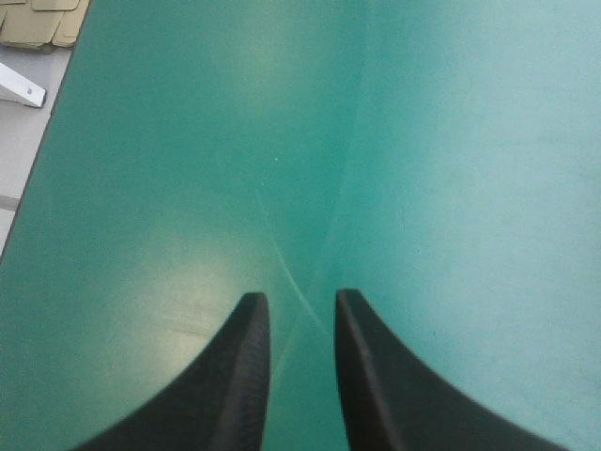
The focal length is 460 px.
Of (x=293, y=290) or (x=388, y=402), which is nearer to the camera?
(x=388, y=402)

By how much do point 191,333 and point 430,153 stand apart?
15.3cm

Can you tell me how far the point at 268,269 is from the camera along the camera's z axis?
0.24 metres

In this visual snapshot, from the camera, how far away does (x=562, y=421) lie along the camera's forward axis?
0.21 m

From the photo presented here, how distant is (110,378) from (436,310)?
0.16 metres

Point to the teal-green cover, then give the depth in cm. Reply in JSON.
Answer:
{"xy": [423, 141], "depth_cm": 24.0}

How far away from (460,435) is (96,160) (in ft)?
0.80

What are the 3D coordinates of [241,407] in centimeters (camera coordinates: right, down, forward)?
(-0.9, 3.3, 7.6)

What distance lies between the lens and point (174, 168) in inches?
10.03

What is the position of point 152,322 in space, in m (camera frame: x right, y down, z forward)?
(-0.073, 0.062, 0.238)

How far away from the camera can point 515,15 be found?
246 mm

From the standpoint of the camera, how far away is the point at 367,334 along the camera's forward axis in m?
0.09

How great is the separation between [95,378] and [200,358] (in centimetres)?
18.0

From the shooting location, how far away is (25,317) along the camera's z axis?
0.805ft

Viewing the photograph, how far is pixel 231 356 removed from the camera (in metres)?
0.09

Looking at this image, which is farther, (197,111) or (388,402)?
(197,111)

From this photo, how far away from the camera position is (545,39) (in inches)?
9.47
